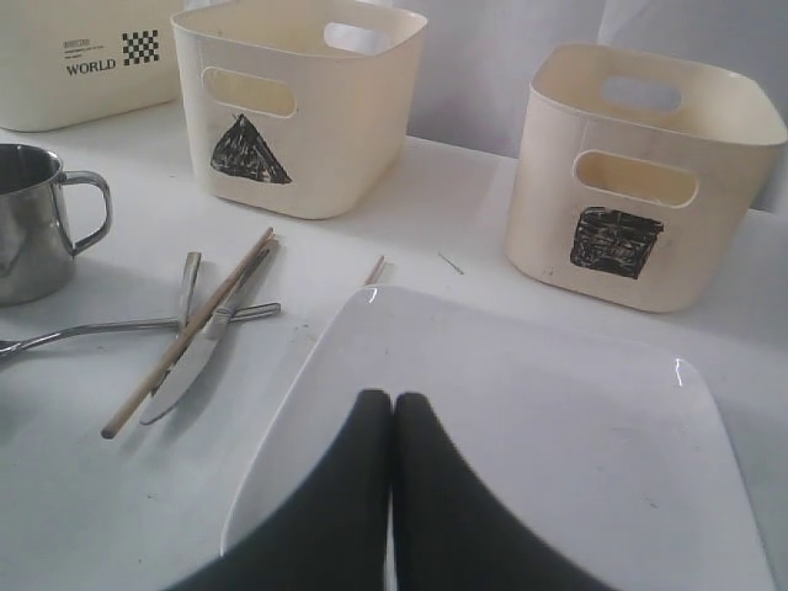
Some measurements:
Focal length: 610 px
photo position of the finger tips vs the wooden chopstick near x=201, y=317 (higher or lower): Lower
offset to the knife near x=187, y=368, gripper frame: 11.9 centimeters left; 11.0 centimeters down; 21.9 centimeters forward
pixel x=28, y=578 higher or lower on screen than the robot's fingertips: Lower
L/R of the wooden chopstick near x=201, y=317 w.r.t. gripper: Left
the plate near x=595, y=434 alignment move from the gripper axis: 12.1 centimeters right; 14.3 centimeters down
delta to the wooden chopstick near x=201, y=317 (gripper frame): 12.2 centimeters left; 9.6 centimeters down; 26.2 centimeters forward
